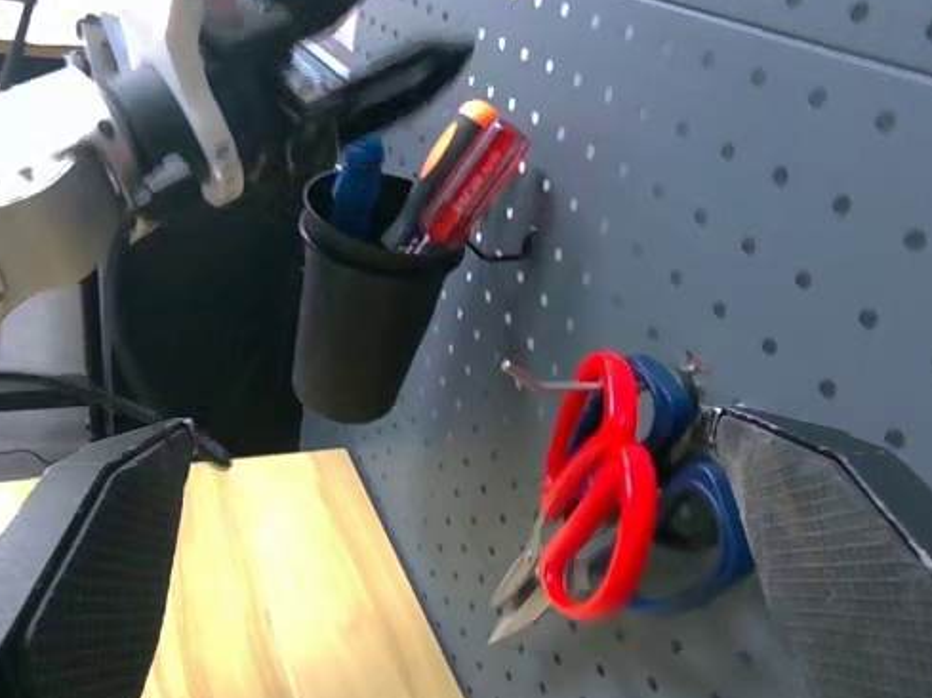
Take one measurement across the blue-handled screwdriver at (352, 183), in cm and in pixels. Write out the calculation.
True size ≈ 2.2 cm
Edges: (335, 180), (382, 190)
Size in the image = √((382 − 335)² + (190 − 180)²) = 48 px
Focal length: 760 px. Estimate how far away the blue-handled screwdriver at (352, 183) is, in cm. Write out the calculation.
Depth = focal length × true size ÷ size in the image = 760 × 2.2 ÷ 48 = 34.8 cm
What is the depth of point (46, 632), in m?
0.06
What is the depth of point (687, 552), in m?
0.24
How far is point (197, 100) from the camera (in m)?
0.25
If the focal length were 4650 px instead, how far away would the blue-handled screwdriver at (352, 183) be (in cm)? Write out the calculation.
Depth = focal length × true size ÷ size in the image = 4650 × 2.2 ÷ 48 = 213.1 cm
